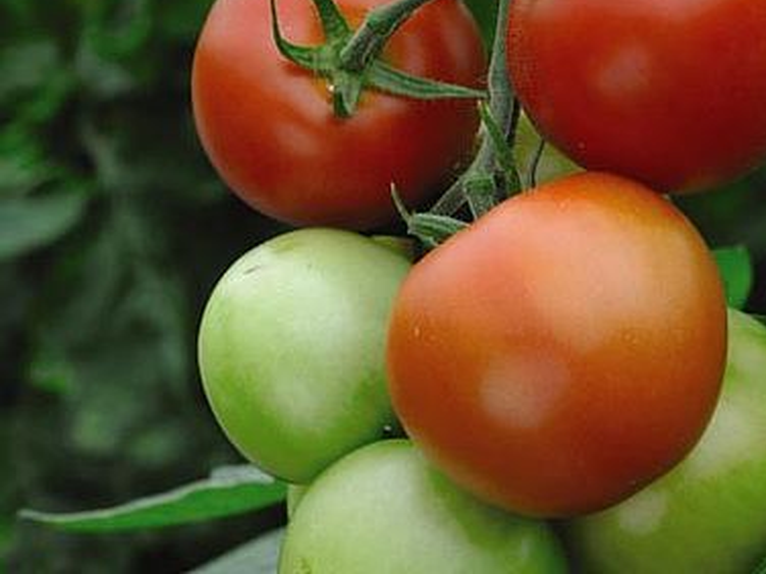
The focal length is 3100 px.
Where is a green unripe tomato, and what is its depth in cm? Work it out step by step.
Location: (408, 524)
Edges: (296, 509), (561, 546)
Apparent size = √((561 − 296)² + (546 − 509)²) = 268 px
Real size ≈ 5.3 cm
Distance from the camera = focal length × real size ÷ apparent size = 3100 × 5.3 ÷ 268 = 61.3 cm
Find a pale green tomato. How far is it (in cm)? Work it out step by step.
Location: (302, 349)
Edges: (271, 473), (329, 228)
Apparent size = √((329 − 271)² + (473 − 228)²) = 252 px
Real size ≈ 5.1 cm
Distance from the camera = focal length × real size ÷ apparent size = 3100 × 5.1 ÷ 252 = 62.7 cm
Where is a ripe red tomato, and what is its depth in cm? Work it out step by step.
Location: (563, 345)
Edges: (432, 458), (693, 231)
Apparent size = √((693 − 432)² + (458 − 231)²) = 346 px
Real size ≈ 6.6 cm
Distance from the camera = focal length × real size ÷ apparent size = 3100 × 6.6 ÷ 346 = 59.1 cm
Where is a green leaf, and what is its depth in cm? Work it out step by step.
Location: (176, 503)
Edges: (21, 515), (284, 485)
Apparent size = √((284 − 21)² + (515 − 485)²) = 265 px
Real size ≈ 6.4 cm
Distance from the camera = focal length × real size ÷ apparent size = 3100 × 6.4 ÷ 265 = 74.9 cm
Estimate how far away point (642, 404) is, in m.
0.589
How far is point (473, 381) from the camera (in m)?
0.590
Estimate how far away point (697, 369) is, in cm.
59.6
